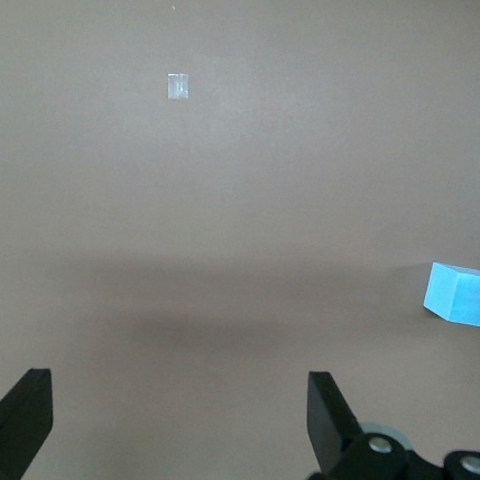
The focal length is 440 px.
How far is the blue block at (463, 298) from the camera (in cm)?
52.1
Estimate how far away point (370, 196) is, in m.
0.55
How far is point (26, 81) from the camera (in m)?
0.53
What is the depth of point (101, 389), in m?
0.59
